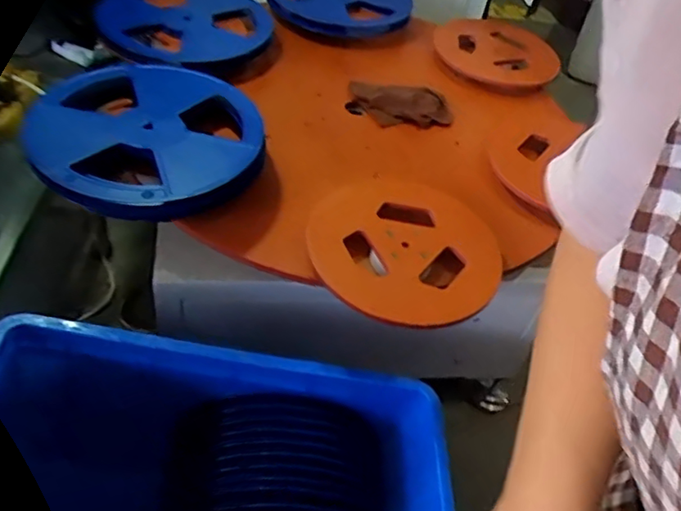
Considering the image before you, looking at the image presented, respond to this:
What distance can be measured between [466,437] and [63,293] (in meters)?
0.837

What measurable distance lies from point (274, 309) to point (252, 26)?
565 millimetres

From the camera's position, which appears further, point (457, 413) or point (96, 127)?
point (457, 413)

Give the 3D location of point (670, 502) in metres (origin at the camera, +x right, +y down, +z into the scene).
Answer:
(0.100, 0.075, 0.185)

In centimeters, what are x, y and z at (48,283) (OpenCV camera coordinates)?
(-54.3, 5.3, 113.9)

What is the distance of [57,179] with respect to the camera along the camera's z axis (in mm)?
737

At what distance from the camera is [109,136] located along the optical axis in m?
0.818

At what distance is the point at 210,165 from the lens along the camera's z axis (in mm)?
818

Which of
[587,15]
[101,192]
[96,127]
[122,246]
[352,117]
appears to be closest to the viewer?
[101,192]

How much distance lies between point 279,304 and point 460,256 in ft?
0.973

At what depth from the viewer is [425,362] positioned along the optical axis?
1131 mm

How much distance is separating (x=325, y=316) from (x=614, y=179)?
2.453 feet

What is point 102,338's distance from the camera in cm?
74.6

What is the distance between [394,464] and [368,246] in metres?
0.322

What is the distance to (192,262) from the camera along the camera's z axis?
0.909 metres

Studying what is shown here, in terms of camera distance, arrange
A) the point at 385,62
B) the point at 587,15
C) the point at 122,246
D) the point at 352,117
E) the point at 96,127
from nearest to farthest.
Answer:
the point at 96,127 < the point at 352,117 < the point at 385,62 < the point at 122,246 < the point at 587,15

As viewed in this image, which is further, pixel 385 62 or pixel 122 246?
pixel 122 246

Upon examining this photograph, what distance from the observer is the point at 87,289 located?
1227 millimetres

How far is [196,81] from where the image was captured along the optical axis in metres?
0.925

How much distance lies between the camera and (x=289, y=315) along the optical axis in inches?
38.92

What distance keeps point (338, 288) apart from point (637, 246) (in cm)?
60.8

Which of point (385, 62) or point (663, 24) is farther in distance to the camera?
point (385, 62)

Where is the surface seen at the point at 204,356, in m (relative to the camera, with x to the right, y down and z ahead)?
(-0.174, 0.129, 0.784)
